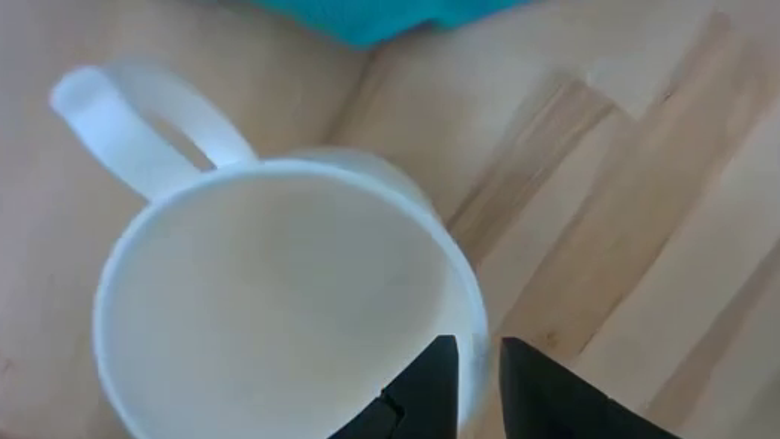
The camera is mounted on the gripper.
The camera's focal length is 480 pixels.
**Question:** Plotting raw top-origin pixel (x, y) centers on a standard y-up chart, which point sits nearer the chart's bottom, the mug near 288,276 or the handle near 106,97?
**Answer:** the handle

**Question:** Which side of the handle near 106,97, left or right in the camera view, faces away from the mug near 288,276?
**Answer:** left

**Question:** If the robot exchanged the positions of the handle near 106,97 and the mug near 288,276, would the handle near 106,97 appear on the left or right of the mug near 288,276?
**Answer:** right

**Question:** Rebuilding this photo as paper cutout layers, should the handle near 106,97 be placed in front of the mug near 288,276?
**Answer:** yes

